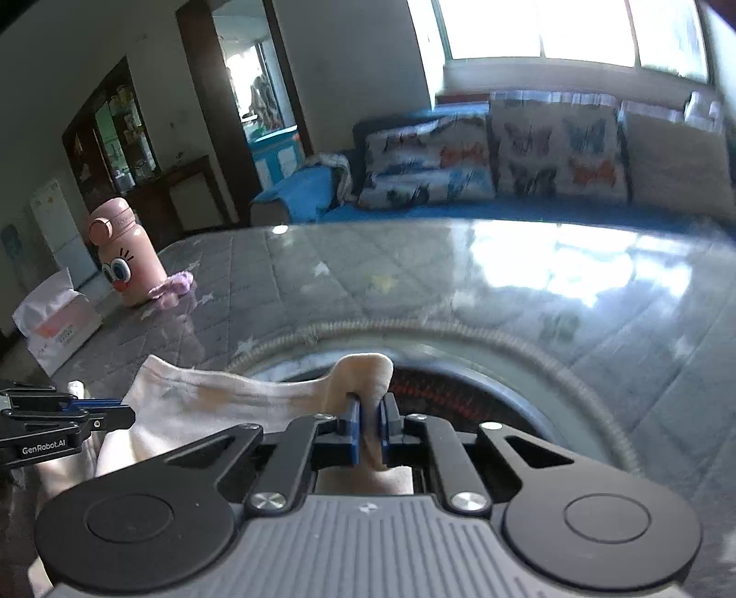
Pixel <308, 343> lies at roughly 25.7 cm from the camera.
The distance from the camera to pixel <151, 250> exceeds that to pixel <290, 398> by 19.4 cm.
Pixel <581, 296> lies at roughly 22.5 cm from the camera.
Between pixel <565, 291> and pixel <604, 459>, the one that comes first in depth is pixel <604, 459>.
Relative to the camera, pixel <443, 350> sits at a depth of 22.0 cm.
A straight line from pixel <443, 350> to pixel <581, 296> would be 12.1 cm long.
